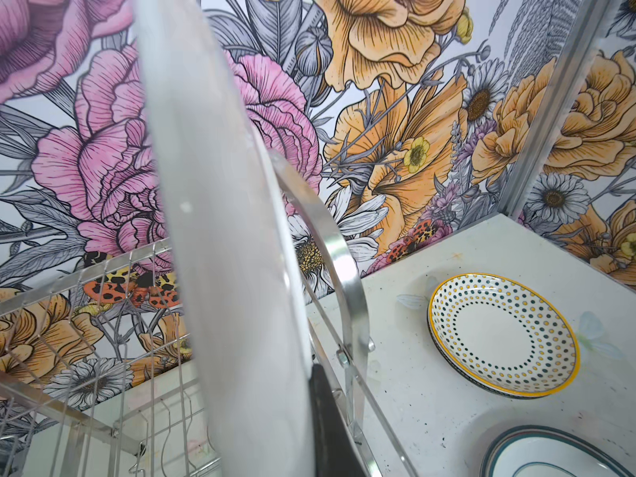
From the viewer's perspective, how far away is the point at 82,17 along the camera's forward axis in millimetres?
222

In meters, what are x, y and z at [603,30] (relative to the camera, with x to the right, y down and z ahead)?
(0.505, -0.346, 0.502)

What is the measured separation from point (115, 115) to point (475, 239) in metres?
0.743

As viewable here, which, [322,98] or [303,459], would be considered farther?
[322,98]

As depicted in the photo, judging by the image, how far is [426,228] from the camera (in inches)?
26.29

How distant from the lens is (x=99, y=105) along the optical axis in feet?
0.851

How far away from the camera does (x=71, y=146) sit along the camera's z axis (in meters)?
0.265

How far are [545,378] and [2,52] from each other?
733mm

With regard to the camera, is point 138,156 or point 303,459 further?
point 138,156

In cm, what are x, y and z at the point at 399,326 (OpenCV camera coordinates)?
(15.7, 16.0, 54.2)

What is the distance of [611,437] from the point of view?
0.411 meters

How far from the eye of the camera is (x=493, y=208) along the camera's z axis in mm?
773

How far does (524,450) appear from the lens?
380 mm

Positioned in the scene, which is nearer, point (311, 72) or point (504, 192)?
point (311, 72)

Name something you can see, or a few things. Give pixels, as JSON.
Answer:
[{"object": "dish rack", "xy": [52, 297]}, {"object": "white plate", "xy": [226, 247]}]

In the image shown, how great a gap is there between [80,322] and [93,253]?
0.121 metres

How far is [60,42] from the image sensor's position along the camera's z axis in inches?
8.80

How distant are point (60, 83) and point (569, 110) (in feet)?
2.802
